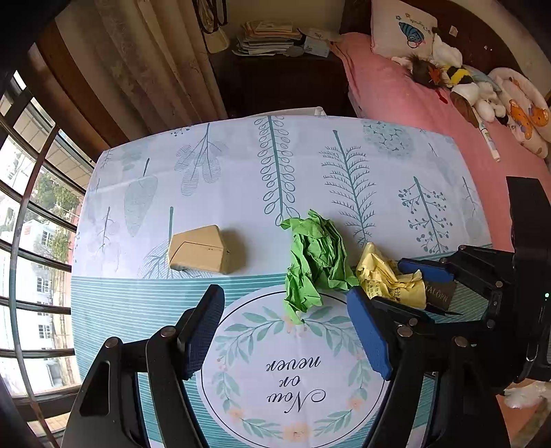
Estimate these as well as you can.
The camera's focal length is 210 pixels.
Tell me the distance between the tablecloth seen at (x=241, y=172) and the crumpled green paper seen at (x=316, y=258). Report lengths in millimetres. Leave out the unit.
167
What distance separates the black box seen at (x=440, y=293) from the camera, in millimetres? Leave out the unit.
199
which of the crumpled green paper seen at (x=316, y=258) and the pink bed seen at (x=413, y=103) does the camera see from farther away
pink bed
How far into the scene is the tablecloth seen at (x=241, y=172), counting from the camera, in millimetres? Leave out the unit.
290
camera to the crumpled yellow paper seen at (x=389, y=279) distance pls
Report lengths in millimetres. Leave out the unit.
188
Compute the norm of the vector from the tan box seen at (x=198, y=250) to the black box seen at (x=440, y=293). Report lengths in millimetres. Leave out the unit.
293
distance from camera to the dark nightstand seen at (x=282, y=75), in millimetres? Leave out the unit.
804
